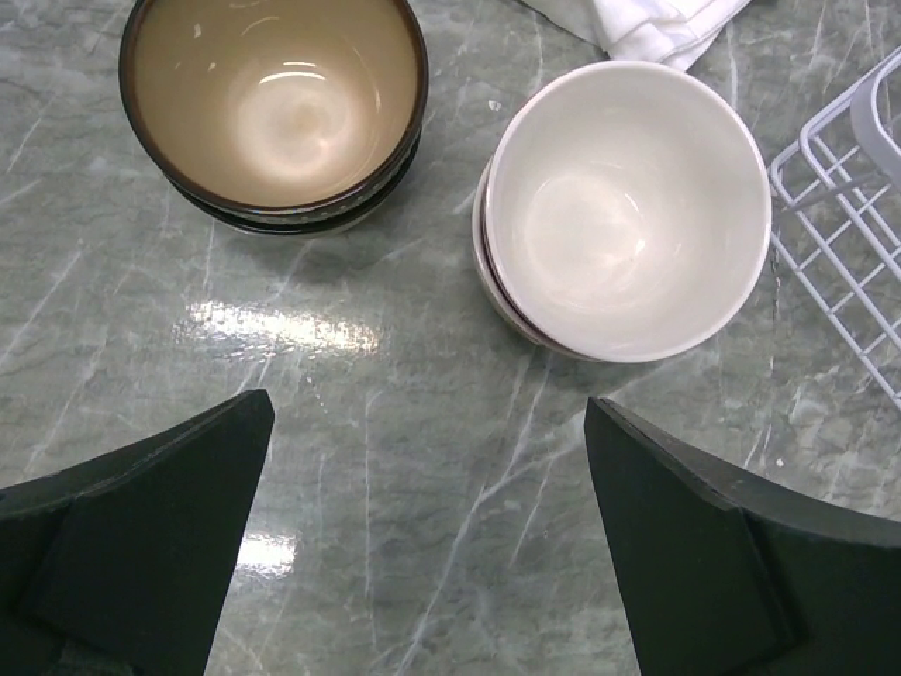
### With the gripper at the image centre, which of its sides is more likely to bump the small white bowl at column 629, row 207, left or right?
Right.

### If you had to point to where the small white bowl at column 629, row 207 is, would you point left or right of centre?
Right.

